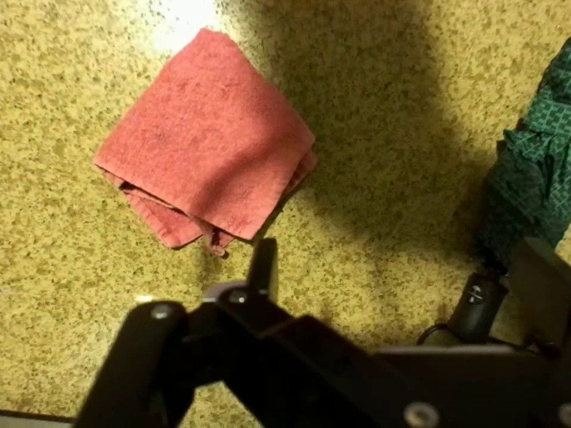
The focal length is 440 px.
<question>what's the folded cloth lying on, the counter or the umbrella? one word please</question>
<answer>counter</answer>
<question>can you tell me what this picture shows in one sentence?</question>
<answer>a folded pinkish-red cloth and a folded green umbrella with a black handle lie on a yellowish speckled surface, with part of a dark gripper in the foreground.</answer>
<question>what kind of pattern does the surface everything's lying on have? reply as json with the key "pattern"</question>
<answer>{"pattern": "speckled"}</answer>
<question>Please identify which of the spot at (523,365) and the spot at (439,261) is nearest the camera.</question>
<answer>The spot at (523,365).</answer>
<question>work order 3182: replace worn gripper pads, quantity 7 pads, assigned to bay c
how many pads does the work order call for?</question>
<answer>7 pads</answer>
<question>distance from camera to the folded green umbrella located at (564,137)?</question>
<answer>0.336 meters.</answer>
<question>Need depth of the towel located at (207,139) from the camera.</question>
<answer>0.350 meters.</answer>
